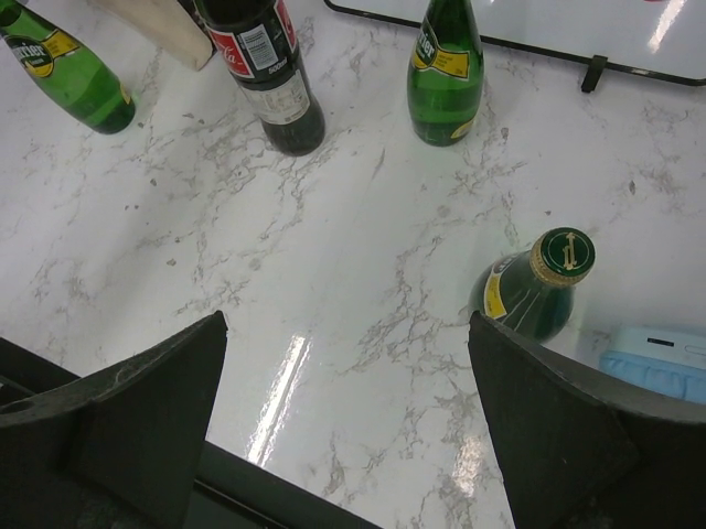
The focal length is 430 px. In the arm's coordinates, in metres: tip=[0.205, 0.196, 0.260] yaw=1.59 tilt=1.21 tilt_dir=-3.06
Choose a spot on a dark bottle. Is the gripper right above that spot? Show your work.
Dark bottle: pixel (254, 35)
Going straight down, the gripper lands at: (398, 381)
Offset right in the picture: about -0.082 m
Offset up in the picture: about 0.235 m
Picture right, in the arm's axes = (cos(yaw), sin(yaw)) = (cos(1.59), sin(1.59)) = (-0.019, 1.000)
Picture up, in the arm's axes = (-sin(yaw), cos(yaw)) = (-1.000, -0.019)
Move = offset right * picture right + offset up * picture up = -0.082 * (-0.019, 1.000) + 0.235 * (-1.000, -0.019) = (-0.233, -0.086) m
New position = tip + move = (0.205, 0.196) + (-0.233, -0.086) = (-0.028, 0.110) m
Length of the move = sqrt((-0.233)^2 + (-0.086)^2) = 0.248 m
Lined up (within 0.02 m)? 0.248 >= 0.02, so no
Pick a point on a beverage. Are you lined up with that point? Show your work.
Beverage: pixel (445, 74)
Going straight down, the gripper lands at: (398, 381)
Offset right in the picture: about 0.056 m
Offset up in the picture: about 0.232 m
Picture right, in the arm's axes = (cos(yaw), sin(yaw)) = (cos(1.59), sin(1.59)) = (-0.019, 1.000)
Picture up, in the arm's axes = (-sin(yaw), cos(yaw)) = (-1.000, -0.019)
Move = offset right * picture right + offset up * picture up = 0.056 * (-0.019, 1.000) + 0.232 * (-1.000, -0.019) = (-0.233, 0.052) m
New position = tip + move = (0.205, 0.196) + (-0.233, 0.052) = (-0.028, 0.248) m
Length of the move = sqrt((-0.233)^2 + 0.052^2) = 0.239 m
Lined up (within 0.02 m)? 0.239 >= 0.02, so no
